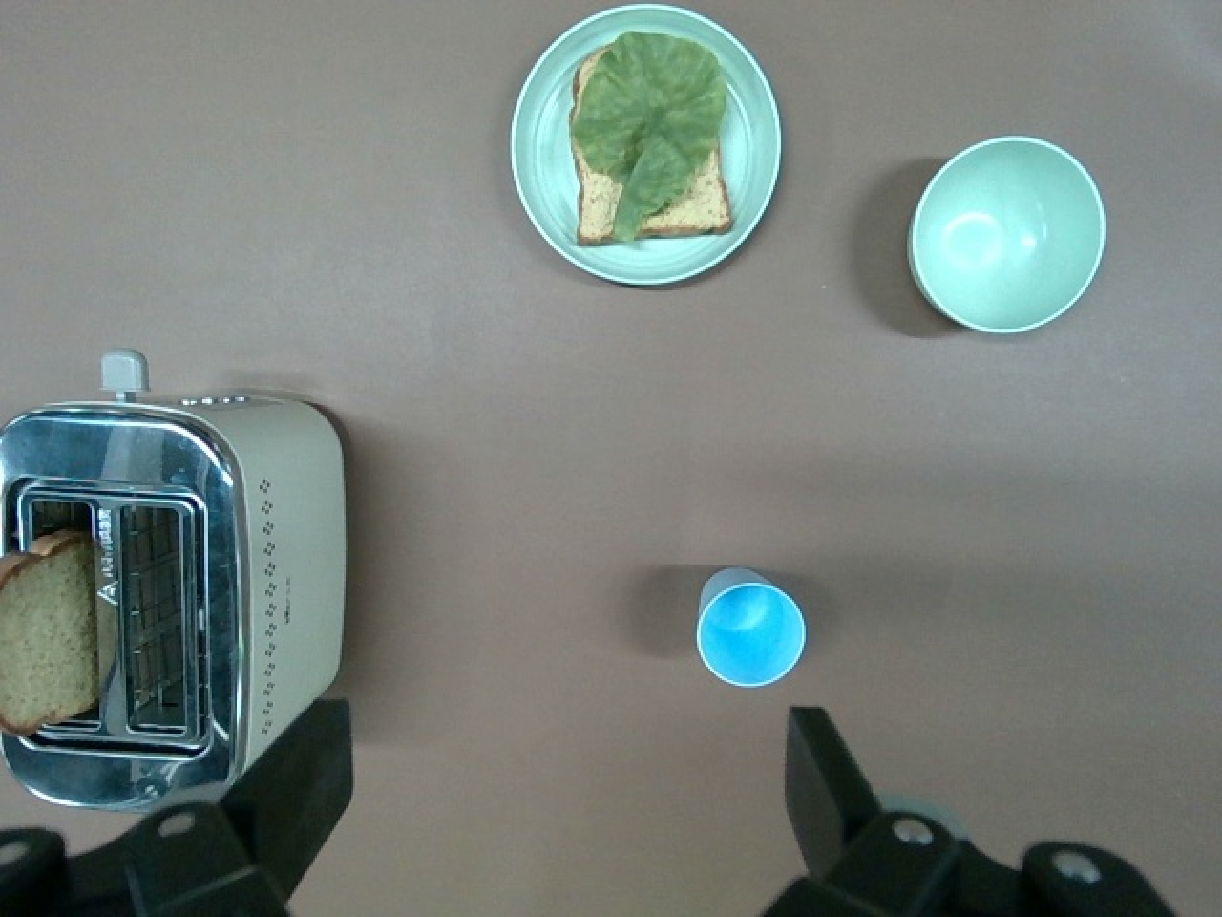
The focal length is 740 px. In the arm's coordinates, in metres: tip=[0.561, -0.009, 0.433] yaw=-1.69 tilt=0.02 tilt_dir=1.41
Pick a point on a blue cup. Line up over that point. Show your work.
Blue cup: at (749, 629)
Spot straight below the gripper: (614, 496)
Offset right in the image ≈ 0.105 m
Offset up in the image ≈ -0.106 m
Image right, in the arm's axes = (cos(yaw), sin(yaw)) = (cos(-1.69), sin(-1.69)) = (-0.119, -0.993)
Image up, in the arm's axes = (-sin(yaw), cos(yaw)) = (0.993, -0.119)
Move = offset right × image right + offset up × image up = 0.105 × (-0.119, -0.993) + (-0.106) × (0.993, -0.119) = (-0.118, -0.092) m
Goal = tip + move = (0.561, -0.009) + (-0.118, -0.092) = (0.443, -0.101) m
Length of the move = √((-0.118)² + (-0.092)²) = 0.150 m
Lined up already (within 0.02 m)? 0.150 ≥ 0.02, so no
